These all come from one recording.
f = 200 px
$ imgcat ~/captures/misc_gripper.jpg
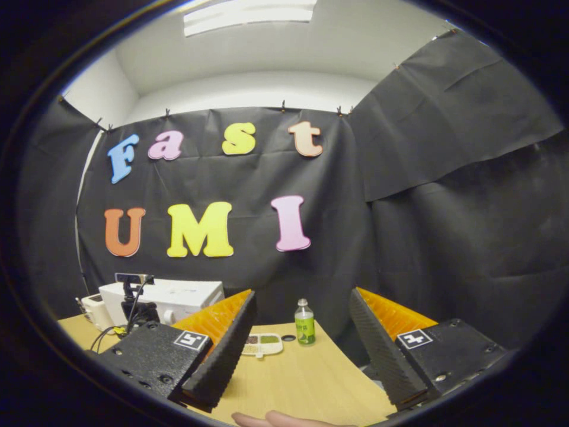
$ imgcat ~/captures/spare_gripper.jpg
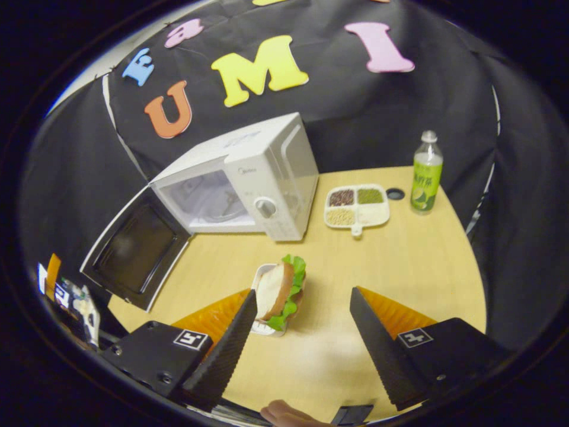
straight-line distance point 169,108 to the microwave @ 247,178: 70.4 centimeters
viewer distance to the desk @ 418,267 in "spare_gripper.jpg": 28.1 centimeters
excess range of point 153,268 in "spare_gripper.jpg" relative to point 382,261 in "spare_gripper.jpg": 12.7 centimeters
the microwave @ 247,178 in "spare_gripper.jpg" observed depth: 32.6 centimeters
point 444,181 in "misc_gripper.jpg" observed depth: 48.7 centimeters
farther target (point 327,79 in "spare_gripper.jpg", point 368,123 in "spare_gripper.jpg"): point 368,123 in "spare_gripper.jpg"
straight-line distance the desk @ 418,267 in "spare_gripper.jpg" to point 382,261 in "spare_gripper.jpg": 7.8 centimeters
